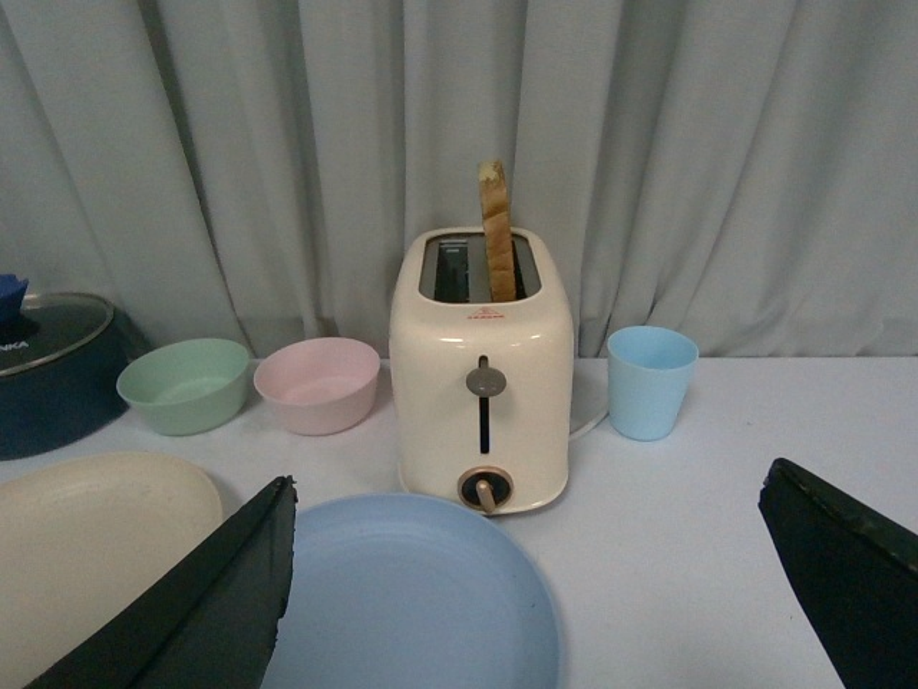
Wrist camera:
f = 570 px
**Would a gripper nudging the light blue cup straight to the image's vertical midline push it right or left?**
left

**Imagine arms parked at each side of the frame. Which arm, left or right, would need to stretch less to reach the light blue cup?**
right

